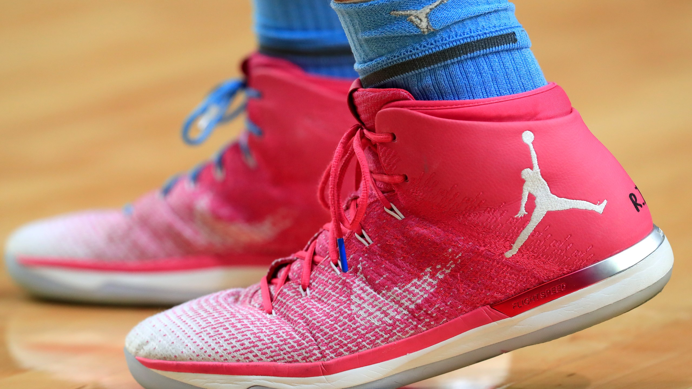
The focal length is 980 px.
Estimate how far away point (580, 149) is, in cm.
55.1
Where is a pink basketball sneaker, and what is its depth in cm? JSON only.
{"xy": [428, 255], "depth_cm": 56.8}
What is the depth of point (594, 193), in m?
0.547
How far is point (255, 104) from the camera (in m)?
0.795
